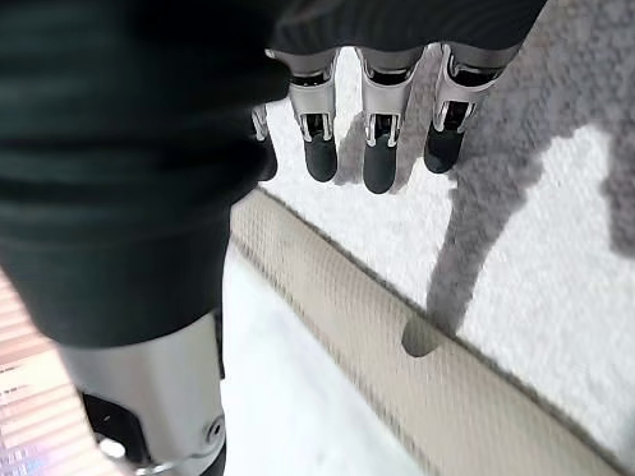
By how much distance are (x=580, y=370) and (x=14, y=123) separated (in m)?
0.150

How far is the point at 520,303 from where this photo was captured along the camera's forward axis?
0.449ft

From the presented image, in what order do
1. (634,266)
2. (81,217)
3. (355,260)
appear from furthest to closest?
(355,260), (634,266), (81,217)

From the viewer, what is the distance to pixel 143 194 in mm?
50

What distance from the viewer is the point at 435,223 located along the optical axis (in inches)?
6.51

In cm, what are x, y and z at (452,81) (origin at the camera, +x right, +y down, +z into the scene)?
(3.8, -4.4, 11.8)

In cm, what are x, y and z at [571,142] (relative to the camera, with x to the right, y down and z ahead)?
(7.7, -2.9, 12.4)

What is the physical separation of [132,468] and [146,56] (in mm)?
69

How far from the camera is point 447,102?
4.97 inches

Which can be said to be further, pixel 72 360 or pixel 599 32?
pixel 599 32

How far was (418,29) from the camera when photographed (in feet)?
0.253

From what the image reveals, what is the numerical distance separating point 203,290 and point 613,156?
0.391 ft

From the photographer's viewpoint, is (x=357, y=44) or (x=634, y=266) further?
(x=634, y=266)

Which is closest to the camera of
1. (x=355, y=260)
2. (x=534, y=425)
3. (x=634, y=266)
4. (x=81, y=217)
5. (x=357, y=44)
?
(x=81, y=217)

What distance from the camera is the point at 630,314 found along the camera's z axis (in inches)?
4.46

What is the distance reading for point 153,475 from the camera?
7.1 centimetres

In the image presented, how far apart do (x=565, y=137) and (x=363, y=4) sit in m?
0.089

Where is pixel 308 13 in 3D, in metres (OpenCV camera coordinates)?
(-0.001, -0.035, 0.067)

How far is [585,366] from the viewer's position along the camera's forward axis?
0.122 m

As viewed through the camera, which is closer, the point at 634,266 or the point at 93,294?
the point at 93,294

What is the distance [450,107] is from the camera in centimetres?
12.8

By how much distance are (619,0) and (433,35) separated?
0.074 meters

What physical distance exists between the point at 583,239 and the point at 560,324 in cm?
2.8
